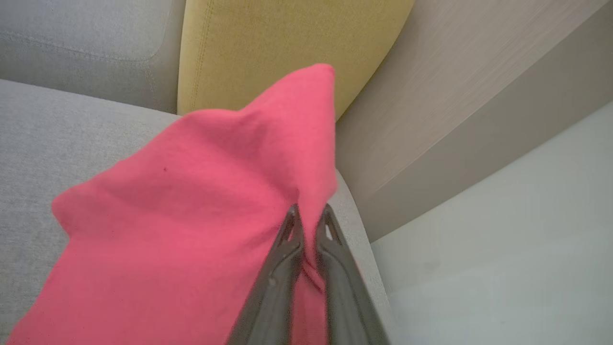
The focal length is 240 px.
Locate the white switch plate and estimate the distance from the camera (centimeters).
No white switch plate in view, so I can't say.
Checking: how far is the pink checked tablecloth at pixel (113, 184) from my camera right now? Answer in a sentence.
No pink checked tablecloth in view, so I can't say.
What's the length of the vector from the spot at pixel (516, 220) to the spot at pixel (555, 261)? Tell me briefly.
About 6.4 centimetres.
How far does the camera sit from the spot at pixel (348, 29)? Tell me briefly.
About 33.7 centimetres.
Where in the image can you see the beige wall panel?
(455, 110)
